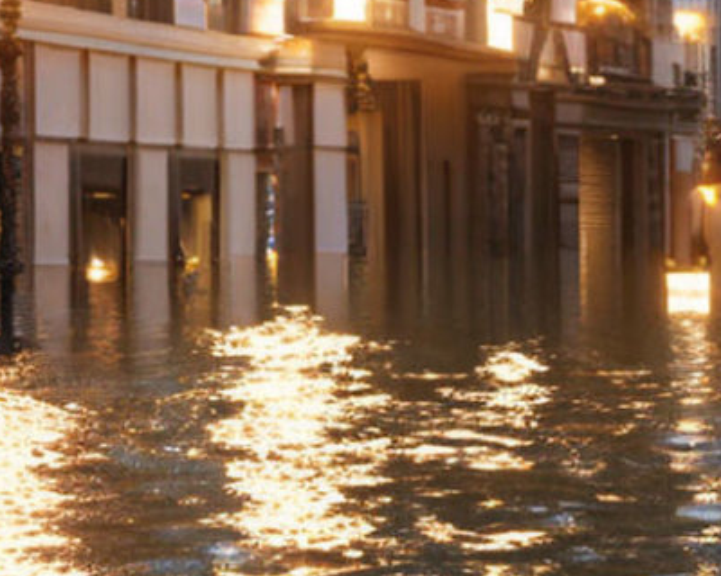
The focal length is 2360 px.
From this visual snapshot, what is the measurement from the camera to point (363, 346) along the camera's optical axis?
24075 mm

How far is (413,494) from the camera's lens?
39.3 ft

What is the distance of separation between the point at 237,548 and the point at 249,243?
43.2 meters

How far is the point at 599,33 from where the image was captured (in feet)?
245

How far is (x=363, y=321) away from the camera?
29.3 metres

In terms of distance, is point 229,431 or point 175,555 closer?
point 175,555

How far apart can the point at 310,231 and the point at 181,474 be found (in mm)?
45086

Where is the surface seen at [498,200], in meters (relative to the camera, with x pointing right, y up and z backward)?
(3.80, 2.41, -65.13)

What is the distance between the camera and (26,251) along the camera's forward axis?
44.4 meters

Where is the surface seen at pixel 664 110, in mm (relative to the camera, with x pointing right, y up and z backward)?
(10194, 5947, -78749)

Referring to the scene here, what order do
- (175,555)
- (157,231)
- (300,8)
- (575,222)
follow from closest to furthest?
(175,555) → (157,231) → (300,8) → (575,222)

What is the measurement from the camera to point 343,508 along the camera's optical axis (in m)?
11.5

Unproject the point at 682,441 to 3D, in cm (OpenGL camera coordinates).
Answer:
(195, -94, -1433)

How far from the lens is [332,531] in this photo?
1069 cm

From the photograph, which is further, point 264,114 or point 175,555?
point 264,114

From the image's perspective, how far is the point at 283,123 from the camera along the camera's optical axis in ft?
186

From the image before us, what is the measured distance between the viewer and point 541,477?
12.6 m

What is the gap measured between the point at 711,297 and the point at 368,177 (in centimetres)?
2641

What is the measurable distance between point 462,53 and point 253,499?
51213 millimetres

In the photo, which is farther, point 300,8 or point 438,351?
point 300,8

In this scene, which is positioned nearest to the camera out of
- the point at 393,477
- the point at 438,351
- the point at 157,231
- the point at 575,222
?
the point at 393,477

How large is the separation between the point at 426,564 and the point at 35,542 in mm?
1799

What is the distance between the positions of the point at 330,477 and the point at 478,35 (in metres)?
55.5
